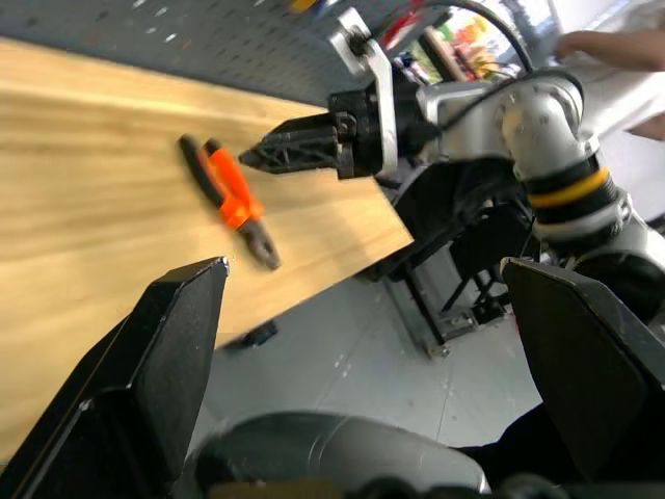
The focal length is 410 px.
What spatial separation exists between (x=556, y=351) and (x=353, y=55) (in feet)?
0.95

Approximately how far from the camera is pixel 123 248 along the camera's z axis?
286 mm

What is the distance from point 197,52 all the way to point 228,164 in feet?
0.47

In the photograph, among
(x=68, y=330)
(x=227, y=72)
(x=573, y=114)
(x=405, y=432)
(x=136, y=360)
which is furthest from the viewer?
(x=227, y=72)

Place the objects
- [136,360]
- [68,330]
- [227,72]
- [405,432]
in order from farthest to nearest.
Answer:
[227,72]
[405,432]
[68,330]
[136,360]

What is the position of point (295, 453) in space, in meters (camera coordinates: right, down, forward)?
(-0.035, 0.196, 0.392)

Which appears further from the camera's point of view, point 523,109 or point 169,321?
point 523,109

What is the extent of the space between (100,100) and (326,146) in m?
0.20

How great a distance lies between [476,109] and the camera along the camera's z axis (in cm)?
32.6

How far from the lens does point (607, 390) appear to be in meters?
0.07

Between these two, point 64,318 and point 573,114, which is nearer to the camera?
point 64,318

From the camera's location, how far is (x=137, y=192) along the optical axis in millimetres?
323

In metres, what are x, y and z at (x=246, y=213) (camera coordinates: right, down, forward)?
(-0.079, -0.035, 0.377)

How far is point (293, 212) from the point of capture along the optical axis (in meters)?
0.46

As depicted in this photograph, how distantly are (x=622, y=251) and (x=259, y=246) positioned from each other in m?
0.31

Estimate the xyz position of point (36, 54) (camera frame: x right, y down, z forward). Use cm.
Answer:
(-23.9, -15.9, 32.6)

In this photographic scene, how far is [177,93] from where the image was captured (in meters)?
0.43

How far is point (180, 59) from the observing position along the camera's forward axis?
16.99 inches

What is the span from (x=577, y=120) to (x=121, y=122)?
370mm

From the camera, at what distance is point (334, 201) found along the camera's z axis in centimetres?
55.2

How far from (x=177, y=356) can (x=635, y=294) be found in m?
0.35

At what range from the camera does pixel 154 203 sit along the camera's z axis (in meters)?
0.33

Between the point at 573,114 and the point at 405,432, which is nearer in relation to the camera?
the point at 573,114
